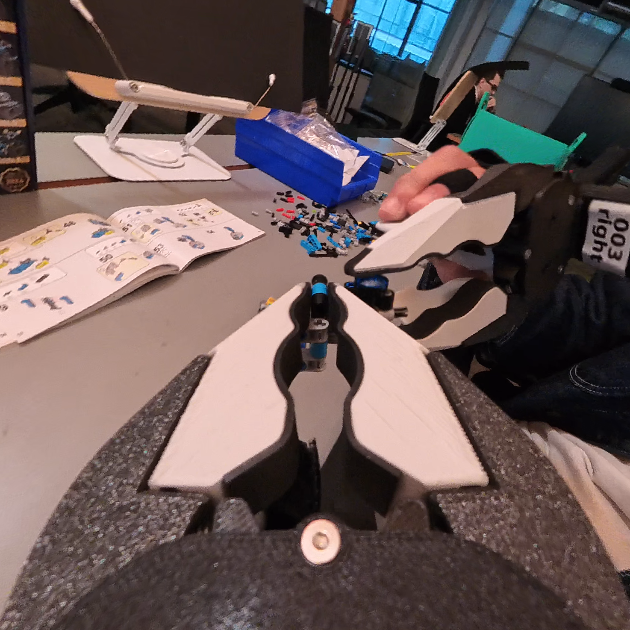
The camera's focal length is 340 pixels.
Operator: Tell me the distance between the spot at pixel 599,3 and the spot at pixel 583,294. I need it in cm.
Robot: 706.0 cm.
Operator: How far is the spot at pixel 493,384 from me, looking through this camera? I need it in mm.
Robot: 455 mm.
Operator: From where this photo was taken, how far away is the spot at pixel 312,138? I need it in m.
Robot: 0.766 m.
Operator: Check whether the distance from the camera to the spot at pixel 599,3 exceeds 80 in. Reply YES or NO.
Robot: YES.
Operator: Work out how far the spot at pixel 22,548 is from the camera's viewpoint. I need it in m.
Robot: 0.199 m.
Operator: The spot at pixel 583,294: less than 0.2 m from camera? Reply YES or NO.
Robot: NO.
